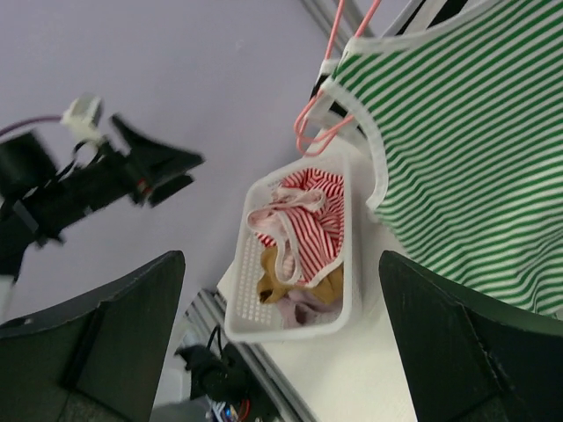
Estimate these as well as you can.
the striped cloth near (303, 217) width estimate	164mm.
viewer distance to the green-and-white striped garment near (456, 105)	302mm.
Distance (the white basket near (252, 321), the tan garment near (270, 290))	66mm.
